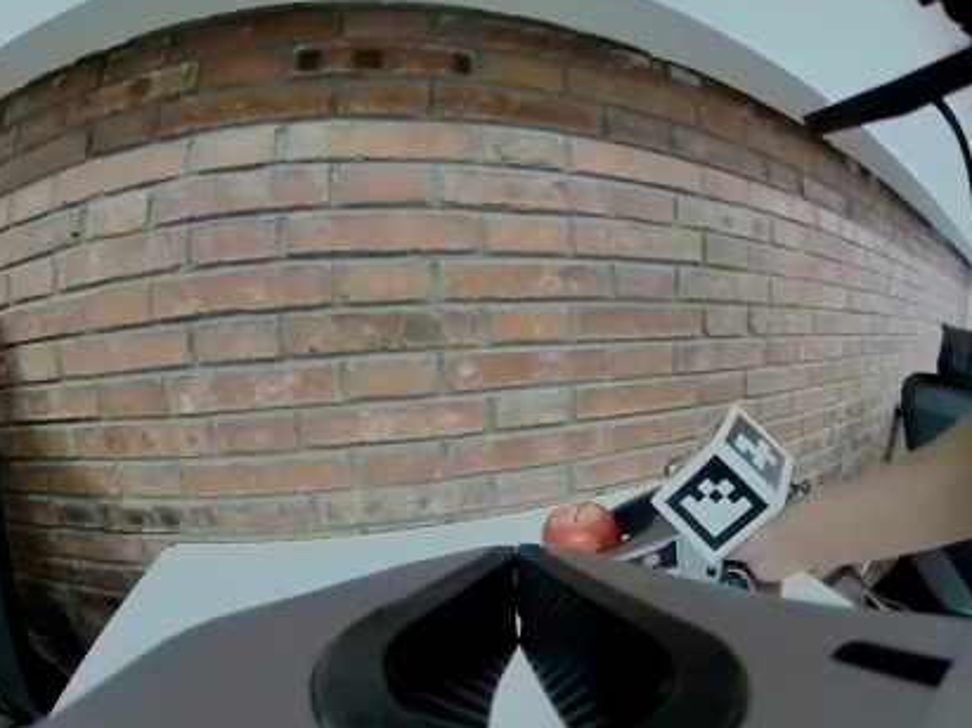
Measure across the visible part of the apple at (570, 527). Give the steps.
True span: about 7.3 cm
Opposite edges: (542, 527), (620, 527)
Span in pixels = 620 - 542 = 78 px
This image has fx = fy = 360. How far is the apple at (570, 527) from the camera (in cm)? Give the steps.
Distance from the camera = focal length * true span / span in pixels = 360 * 7.3 / 78 = 33.7 cm
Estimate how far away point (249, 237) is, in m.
0.342
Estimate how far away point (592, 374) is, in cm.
50.8
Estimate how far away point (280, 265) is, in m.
0.361
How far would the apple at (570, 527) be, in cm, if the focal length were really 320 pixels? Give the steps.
Distance from the camera = focal length * true span / span in pixels = 320 * 7.3 / 78 = 29.9 cm
